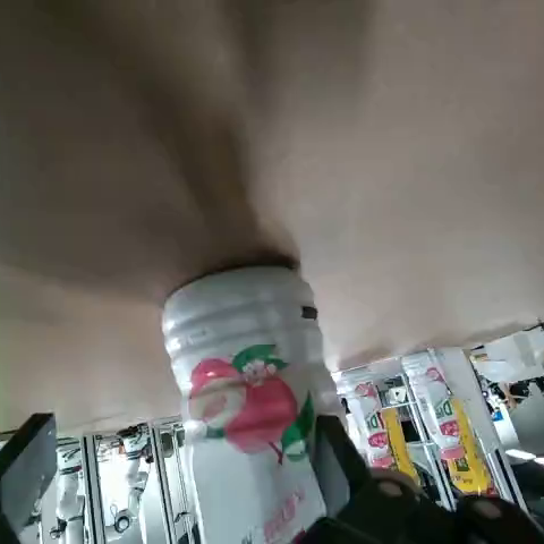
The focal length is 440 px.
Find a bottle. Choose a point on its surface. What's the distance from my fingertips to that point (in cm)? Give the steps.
Where the fingertips would meet: pixel (188, 420), depth ≈ 15.6 cm
Bottle: pixel (244, 345), depth ≈ 15.5 cm
Forward = object depth - fingertip depth = 15.5 - 15.6 = -0.1 cm
Right of the fingertips ≈ 2.0 cm
Down from the fingertips ≈ -2.7 cm
Total distance = sqrt(forward^2 + right^2 + down^2) = sqrt((-0.1)^2 + 2.0^2 + (-2.7)^2) = 3.4 cm
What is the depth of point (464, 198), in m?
0.146
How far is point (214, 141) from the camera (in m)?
0.090
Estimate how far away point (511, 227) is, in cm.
18.7
